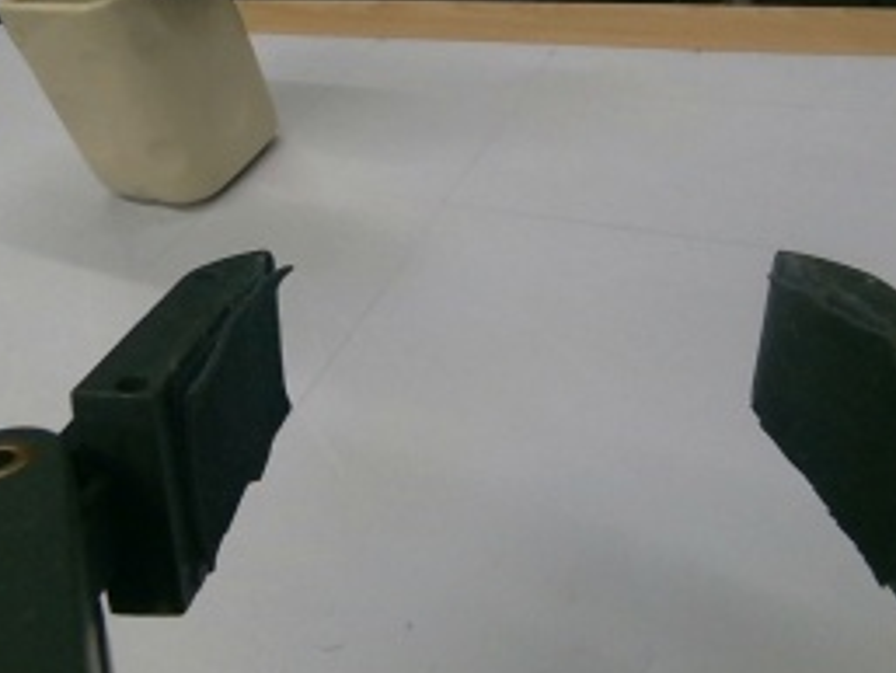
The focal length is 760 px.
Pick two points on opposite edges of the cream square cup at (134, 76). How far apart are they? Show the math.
Actual size ~ 9.8 cm
Endpoints: (61, 121), (240, 13)
Size in the image = sqrt((240 - 61)**2 + (121 - 13)**2) = 209 px
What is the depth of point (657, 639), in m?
0.191
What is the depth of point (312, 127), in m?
0.418
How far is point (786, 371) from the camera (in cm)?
9.4
